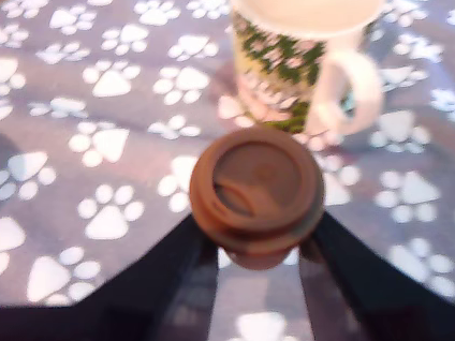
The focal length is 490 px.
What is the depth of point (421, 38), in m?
0.34
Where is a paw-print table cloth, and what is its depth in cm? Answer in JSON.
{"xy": [55, 120], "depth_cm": 26.8}
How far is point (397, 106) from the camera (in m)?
0.29
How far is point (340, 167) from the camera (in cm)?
25.8
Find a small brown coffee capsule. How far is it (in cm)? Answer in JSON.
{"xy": [258, 180], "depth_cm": 10.4}
